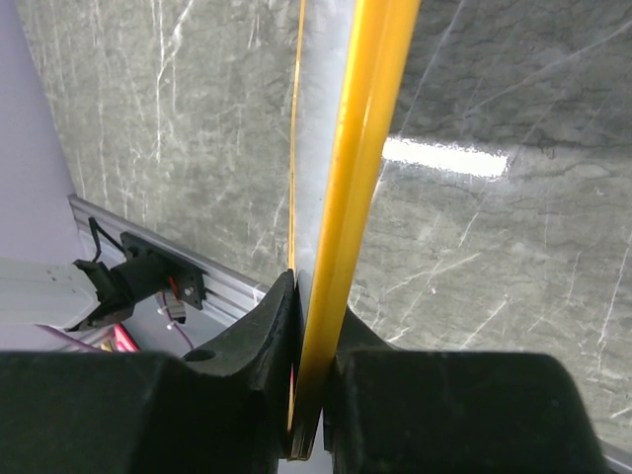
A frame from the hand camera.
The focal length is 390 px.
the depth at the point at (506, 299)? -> 27.8 cm.
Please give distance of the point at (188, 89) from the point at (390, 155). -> 24.0 cm.
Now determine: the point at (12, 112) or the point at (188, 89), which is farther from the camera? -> The point at (12, 112).
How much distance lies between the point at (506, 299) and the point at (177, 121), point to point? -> 37.7 cm.
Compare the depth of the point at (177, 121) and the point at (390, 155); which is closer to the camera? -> The point at (390, 155).
